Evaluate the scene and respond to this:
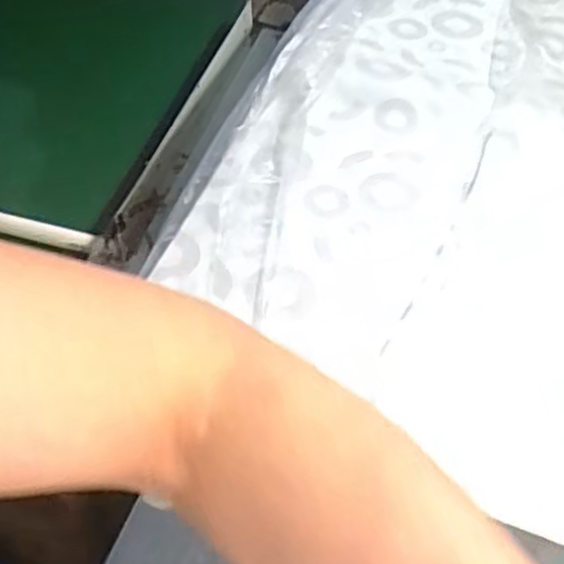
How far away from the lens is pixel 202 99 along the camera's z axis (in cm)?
85.5

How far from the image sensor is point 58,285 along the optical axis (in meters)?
0.213

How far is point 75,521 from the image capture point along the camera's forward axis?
37.99 inches

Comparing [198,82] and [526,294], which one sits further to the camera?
[198,82]

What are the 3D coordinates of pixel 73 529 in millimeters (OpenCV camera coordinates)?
(-274, 324, 968)

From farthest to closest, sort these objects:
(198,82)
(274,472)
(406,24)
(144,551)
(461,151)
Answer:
(198,82) > (406,24) > (461,151) > (144,551) > (274,472)

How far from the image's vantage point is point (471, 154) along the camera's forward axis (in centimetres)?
60.4

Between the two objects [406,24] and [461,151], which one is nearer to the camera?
[461,151]

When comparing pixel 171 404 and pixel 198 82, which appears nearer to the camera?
pixel 171 404

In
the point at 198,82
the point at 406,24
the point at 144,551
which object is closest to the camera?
the point at 144,551

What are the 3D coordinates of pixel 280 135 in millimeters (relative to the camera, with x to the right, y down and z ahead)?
(-2, -118, 609)

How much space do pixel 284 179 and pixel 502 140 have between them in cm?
17.8

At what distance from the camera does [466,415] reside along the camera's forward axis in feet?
1.521

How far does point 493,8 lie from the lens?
758 mm

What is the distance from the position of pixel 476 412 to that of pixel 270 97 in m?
0.312

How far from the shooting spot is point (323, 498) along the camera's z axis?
0.213 meters

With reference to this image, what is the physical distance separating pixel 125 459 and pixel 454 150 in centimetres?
46.0

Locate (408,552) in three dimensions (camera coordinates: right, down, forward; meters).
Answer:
(0.034, 0.074, 0.207)

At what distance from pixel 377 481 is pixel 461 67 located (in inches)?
21.51

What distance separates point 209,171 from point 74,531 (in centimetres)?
60.7

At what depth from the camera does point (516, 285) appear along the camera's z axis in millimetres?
524

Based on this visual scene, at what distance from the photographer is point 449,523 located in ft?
0.691

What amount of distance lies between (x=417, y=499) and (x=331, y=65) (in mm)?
501
